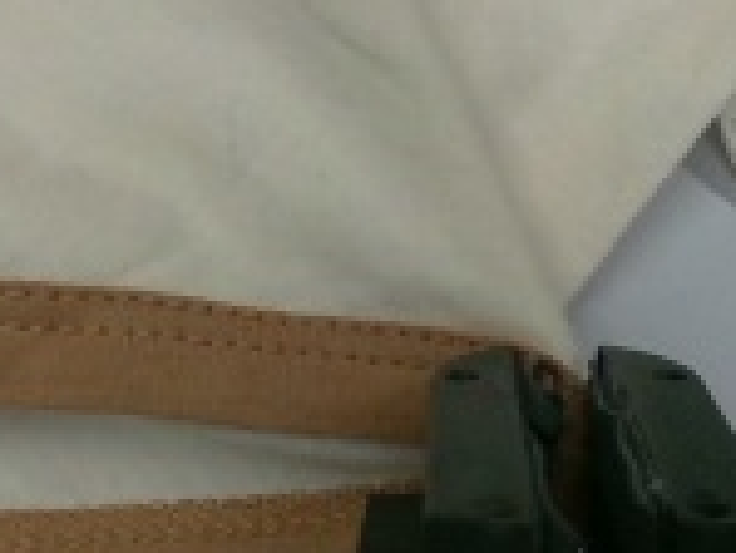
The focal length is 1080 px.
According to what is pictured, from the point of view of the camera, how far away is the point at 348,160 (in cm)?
11.1

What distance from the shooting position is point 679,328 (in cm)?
15.5

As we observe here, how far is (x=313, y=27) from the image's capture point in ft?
0.37

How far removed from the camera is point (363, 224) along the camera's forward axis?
0.364ft

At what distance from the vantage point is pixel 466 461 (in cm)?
8.4

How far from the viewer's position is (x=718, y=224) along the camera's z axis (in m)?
0.16

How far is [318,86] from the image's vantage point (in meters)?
0.11

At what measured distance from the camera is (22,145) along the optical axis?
101 millimetres
